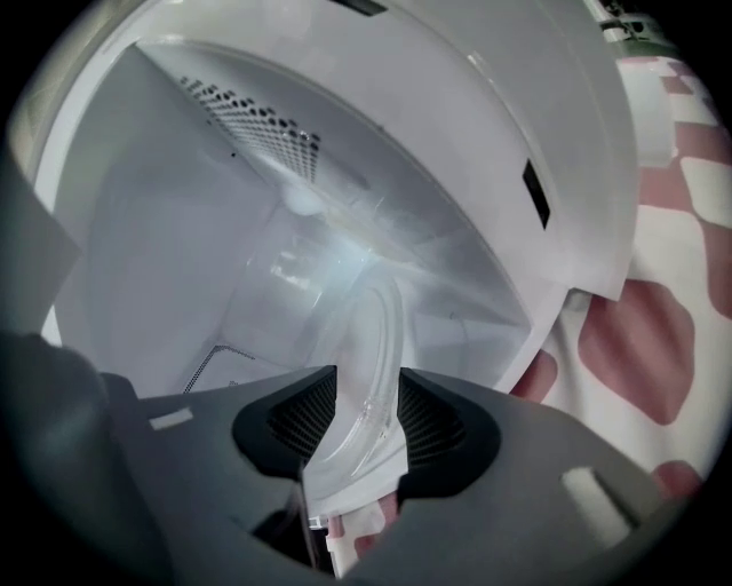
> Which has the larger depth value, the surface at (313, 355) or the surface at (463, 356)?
surface at (313, 355)
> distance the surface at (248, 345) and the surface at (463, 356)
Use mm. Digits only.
350
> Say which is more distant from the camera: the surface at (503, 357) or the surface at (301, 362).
surface at (301, 362)
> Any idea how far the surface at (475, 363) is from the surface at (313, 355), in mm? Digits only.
275
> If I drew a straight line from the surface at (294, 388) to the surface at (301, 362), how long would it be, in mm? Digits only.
279
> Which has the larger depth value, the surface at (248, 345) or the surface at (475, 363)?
surface at (248, 345)
